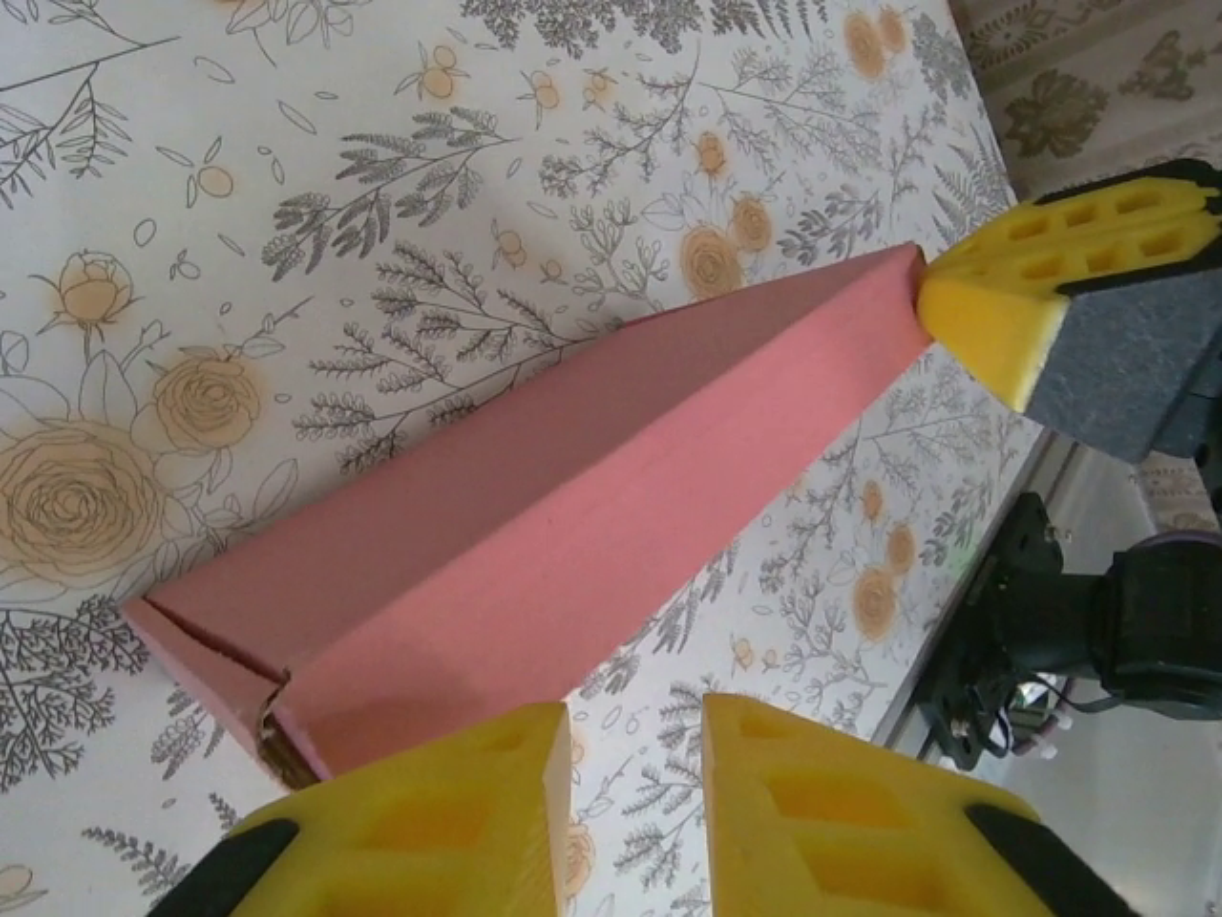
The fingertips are 161 mm off the table.
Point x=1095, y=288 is 177 mm above the table.
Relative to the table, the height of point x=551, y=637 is 129 mm.
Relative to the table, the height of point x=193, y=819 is 0 mm.
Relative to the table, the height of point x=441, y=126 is 0 mm.
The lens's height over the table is 236 mm.
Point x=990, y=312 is 154 mm above the table.
